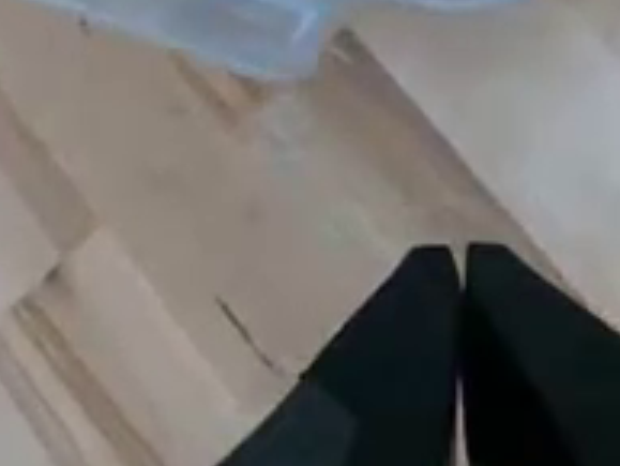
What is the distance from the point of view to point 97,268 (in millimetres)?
294

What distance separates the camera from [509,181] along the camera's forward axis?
0.264m

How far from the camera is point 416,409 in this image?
0.231ft

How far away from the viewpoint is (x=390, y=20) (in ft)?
0.894

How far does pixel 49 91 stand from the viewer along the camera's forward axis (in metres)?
0.299

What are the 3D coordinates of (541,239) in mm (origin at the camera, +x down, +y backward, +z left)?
(1, -262, -58)

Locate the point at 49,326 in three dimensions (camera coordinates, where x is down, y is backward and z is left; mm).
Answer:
(25, -297, 72)

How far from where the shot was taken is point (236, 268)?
11.15 inches

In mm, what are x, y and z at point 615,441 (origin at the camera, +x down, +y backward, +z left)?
(13, -66, -19)

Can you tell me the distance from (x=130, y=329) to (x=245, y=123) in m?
0.064

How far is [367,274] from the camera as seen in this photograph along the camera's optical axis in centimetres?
27.4

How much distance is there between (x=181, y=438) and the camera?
0.939ft

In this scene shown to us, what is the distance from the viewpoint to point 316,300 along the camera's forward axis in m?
0.277
